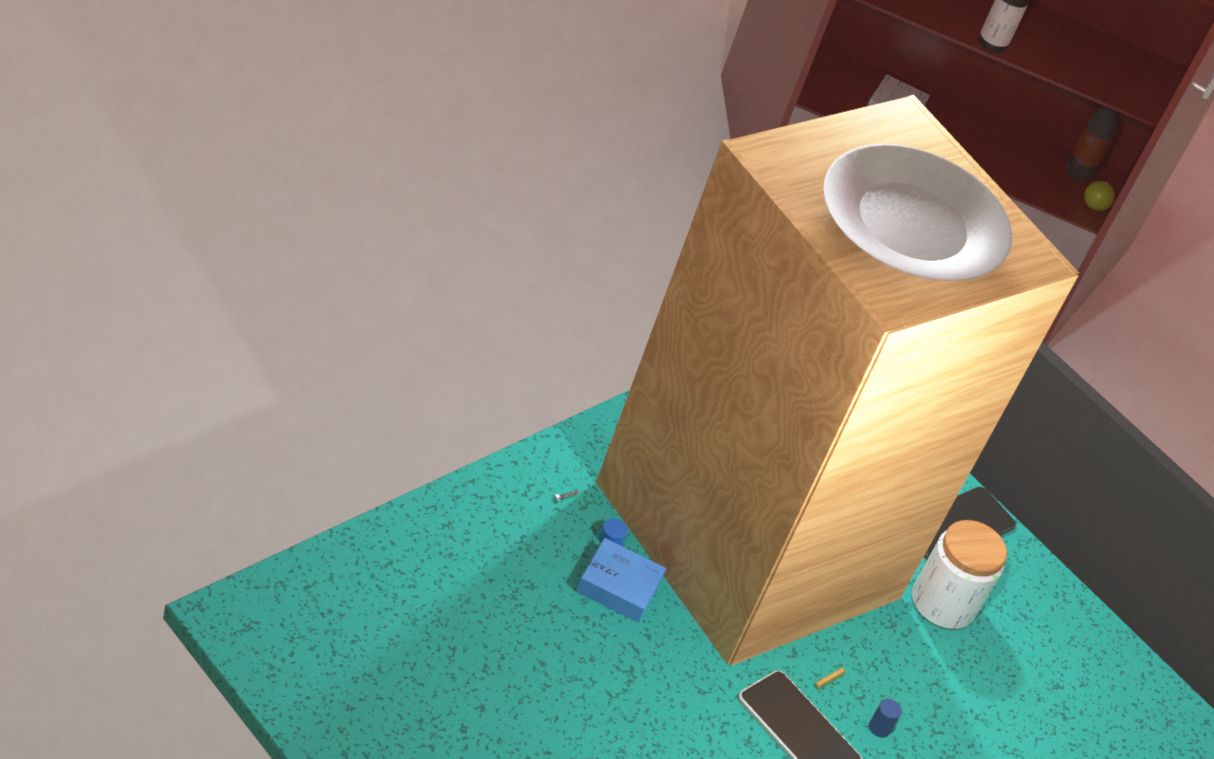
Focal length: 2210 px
[request] dist the plate at pixel (917, 212) to the jar at pixel (960, 574)?
[reply] 0.54 m
[request] Point (577, 403) is how far from the camera?
[reply] 3.83 m
[request] How far back from the lens is the jar at pixel (960, 574)?
[reply] 2.74 m
[request] Estimate depth: point (871, 254).
[reply] 2.33 m
[request] For this image, determine the depth of the cylinder at pixel (614, 531).
[reply] 2.76 m
[request] Camera distance of the plate at pixel (917, 212)?
[reply] 2.42 m
[request] From where this photo was taken, how far away is point (899, 548)?
[reply] 2.71 m
[request] Answer this for the image: point (1194, 398) closer to the camera than point (738, 495)? (Y/N)
[reply] N
